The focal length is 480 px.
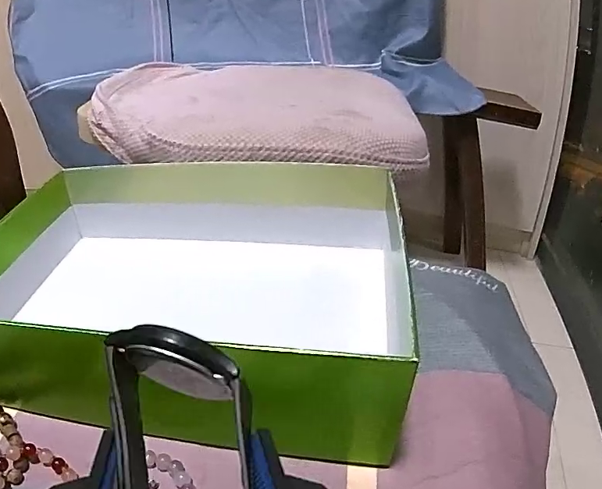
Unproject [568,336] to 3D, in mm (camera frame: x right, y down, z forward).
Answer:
(636, 179, 982)

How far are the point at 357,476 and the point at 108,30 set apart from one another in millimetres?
1011

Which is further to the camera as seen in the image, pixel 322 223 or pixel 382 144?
pixel 382 144

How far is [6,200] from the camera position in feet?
1.184

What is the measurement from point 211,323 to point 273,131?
0.199 meters

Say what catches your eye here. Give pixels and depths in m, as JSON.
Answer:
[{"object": "black wristwatch", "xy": [174, 363], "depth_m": 0.112}]

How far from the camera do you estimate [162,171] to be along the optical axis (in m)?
0.369

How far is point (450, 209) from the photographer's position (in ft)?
3.825

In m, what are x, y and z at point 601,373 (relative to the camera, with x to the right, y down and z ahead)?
(0.638, 0.223, 0.827)

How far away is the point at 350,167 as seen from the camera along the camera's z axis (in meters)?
0.353

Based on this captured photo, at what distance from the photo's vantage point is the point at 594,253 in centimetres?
97.0

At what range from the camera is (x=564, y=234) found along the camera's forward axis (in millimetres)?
1114

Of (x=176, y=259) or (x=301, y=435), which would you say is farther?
(x=176, y=259)

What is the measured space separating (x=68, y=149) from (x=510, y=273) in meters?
1.100

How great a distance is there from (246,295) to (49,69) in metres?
0.829

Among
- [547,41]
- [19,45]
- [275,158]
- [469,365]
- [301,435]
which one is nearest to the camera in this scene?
[301,435]

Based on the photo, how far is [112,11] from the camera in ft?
3.003

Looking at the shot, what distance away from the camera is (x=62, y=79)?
2.876 feet
